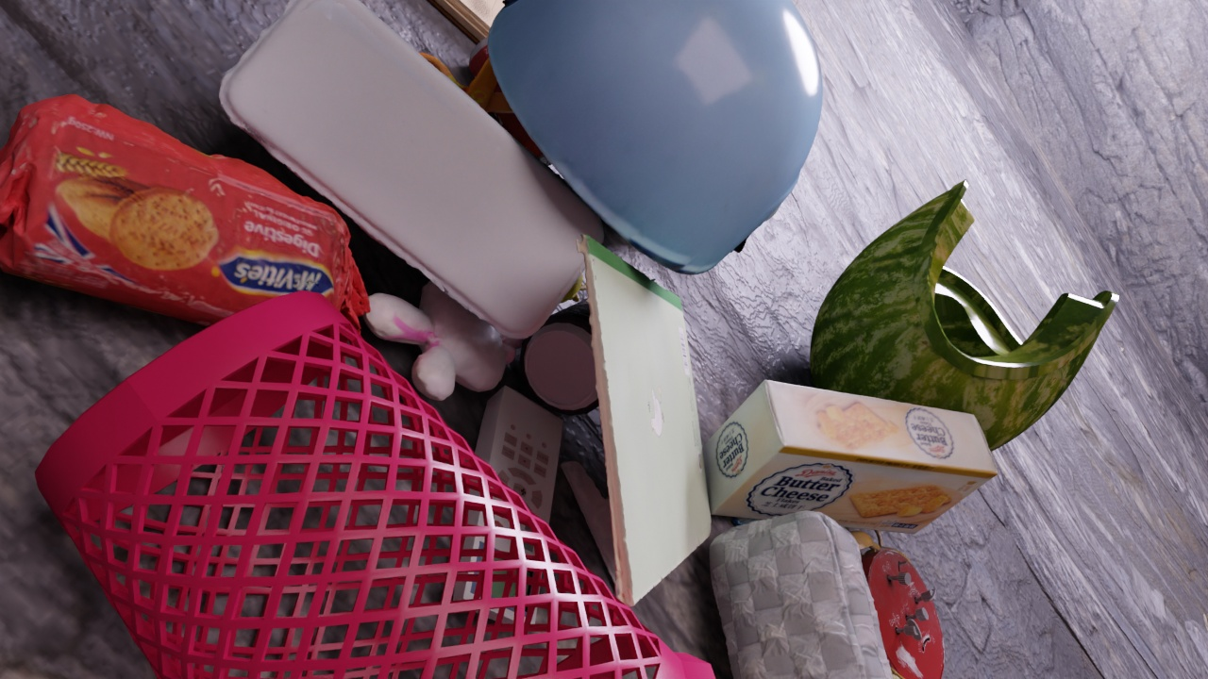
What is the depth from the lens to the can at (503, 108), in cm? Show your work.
Edge pixels: (481, 41), (540, 159)
True span across the line of sight ≈ 10.0 cm
Apparent span = sqrt((540 - 481)^2 + (159 - 41)^2) = 132 px
Focal length ≈ 870 px
Depth = focal length * true span / apparent span = 870 * 10.0 / 132 = 65.9 cm
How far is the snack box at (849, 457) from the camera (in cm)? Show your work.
Edge pixels: (706, 444), (997, 474)
True span across the line of sight ≈ 22.6 cm
Apparent span = sqrt((997 - 706)^2 + (474 - 444)^2) = 293 px
Depth = focal length * true span / apparent span = 870 * 22.6 / 293 = 67.1 cm
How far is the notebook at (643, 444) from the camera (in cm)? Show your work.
Edge pixels: (594, 240), (634, 605)
True span across the line of sight ≈ 22.7 cm
Apparent span = sqrt((634 - 594)^2 + (605 - 240)^2) = 367 px
Depth = focal length * true span / apparent span = 870 * 22.7 / 367 = 53.8 cm
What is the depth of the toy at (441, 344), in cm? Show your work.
Edge pixels: (369, 296), (496, 388)
True span across the line of sight ≈ 9.5 cm
Apparent span = sqrt((496 - 369)^2 + (388 - 296)^2) = 157 px
Depth = focal length * true span / apparent span = 870 * 9.5 / 157 = 52.6 cm
